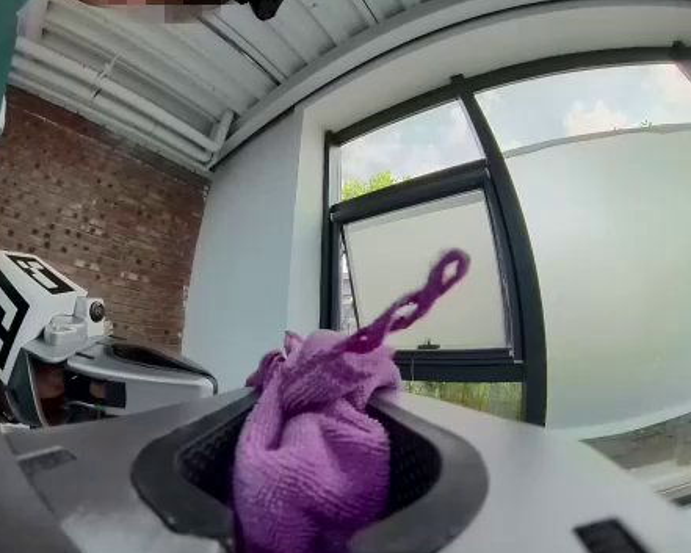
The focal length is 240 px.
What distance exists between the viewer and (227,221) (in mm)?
1502

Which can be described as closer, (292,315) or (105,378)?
(105,378)

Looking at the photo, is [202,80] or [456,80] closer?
[456,80]

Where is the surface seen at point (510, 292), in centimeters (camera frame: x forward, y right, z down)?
(82.3, 62.7, 6.2)

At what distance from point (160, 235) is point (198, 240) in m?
0.320

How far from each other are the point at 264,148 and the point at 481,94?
1455 millimetres

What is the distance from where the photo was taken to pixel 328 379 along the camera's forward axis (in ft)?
0.272

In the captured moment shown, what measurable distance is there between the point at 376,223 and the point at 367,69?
92.1 centimetres

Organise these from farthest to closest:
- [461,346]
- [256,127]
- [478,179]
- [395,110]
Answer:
[256,127]
[395,110]
[461,346]
[478,179]

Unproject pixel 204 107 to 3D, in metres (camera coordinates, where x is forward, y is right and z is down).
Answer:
(1.490, -1.141, -1.419)

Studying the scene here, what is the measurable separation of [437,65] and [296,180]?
1.060m

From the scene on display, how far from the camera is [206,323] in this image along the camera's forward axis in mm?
1366

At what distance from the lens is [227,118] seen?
1.561 meters

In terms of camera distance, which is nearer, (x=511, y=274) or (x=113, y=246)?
(x=511, y=274)

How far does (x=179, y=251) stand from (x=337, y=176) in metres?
1.352

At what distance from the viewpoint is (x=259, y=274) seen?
1.167m

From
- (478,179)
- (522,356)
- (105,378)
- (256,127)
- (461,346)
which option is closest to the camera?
(105,378)

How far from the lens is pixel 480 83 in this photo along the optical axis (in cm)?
106.5

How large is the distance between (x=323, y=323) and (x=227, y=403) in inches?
44.86

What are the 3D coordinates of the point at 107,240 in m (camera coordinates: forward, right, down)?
(1.120, -1.590, -0.234)

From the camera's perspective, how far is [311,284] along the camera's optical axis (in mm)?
1175

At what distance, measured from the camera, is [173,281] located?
1.525 m

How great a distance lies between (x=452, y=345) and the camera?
115.5cm
